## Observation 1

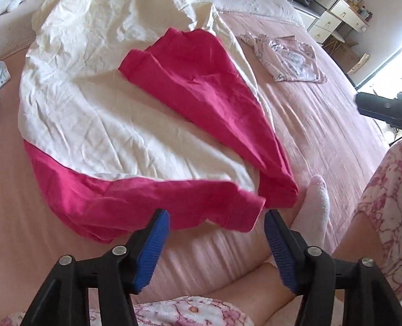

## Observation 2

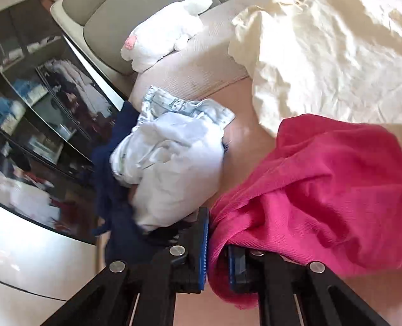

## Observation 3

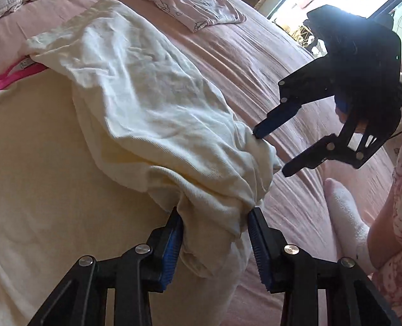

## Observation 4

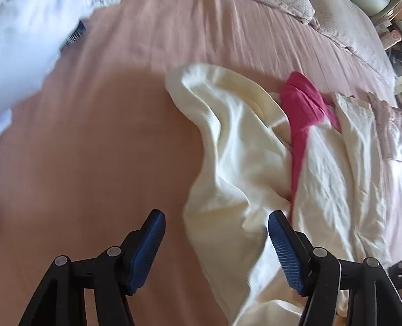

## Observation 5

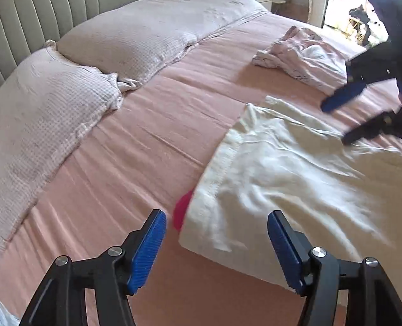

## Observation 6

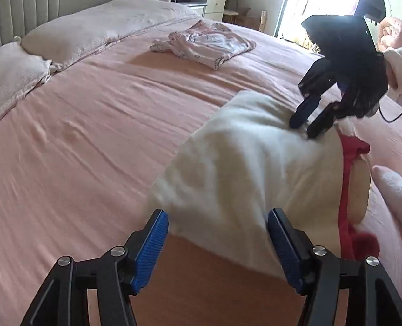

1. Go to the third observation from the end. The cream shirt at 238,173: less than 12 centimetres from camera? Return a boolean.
false
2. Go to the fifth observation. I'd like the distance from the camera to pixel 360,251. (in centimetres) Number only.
12.4
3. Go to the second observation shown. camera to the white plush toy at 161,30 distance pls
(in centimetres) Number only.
50.8
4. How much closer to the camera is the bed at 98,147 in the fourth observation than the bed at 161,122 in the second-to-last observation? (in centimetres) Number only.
13.3
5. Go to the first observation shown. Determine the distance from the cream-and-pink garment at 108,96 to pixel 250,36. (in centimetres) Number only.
38.6
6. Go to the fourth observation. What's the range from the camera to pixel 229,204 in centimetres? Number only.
12.6
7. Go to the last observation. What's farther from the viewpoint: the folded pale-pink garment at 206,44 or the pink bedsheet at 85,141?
folded pale-pink garment
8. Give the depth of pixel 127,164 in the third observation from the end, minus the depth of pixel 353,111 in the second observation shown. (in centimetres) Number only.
-5.1
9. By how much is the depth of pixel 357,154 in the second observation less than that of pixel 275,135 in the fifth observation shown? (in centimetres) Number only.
11.6
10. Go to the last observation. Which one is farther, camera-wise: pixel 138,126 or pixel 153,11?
pixel 153,11
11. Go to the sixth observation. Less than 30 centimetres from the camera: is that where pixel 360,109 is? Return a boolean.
true
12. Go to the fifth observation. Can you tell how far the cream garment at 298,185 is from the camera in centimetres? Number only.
17.1
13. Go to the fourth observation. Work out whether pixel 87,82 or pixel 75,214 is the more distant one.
pixel 87,82
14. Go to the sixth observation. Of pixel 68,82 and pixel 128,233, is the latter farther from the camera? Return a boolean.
false
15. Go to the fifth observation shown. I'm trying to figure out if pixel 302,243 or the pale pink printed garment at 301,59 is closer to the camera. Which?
pixel 302,243
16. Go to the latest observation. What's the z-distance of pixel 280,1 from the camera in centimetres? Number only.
139.2
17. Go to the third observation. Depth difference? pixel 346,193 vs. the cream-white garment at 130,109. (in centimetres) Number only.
16.7
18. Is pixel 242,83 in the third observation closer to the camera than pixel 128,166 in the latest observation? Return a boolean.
false
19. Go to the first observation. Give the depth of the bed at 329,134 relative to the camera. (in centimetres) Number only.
37.9
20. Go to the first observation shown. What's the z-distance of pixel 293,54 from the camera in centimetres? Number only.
43.3
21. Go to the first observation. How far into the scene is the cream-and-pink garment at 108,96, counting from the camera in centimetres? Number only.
26.5
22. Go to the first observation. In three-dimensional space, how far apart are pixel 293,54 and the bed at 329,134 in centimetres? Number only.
24.5
